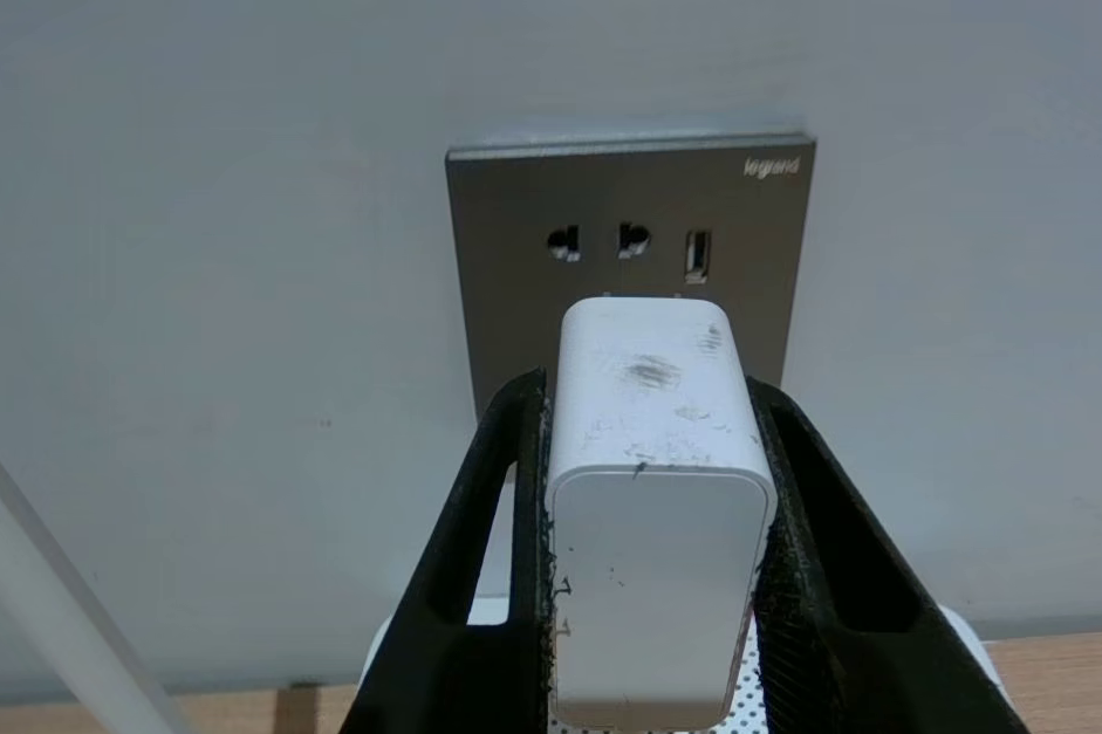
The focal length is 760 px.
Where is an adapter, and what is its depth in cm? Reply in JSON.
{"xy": [658, 516], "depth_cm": 9.7}
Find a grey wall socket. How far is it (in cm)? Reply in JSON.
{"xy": [636, 210], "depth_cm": 17.8}
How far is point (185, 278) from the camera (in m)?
0.192
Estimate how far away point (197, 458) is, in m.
0.222
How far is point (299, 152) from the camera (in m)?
0.176
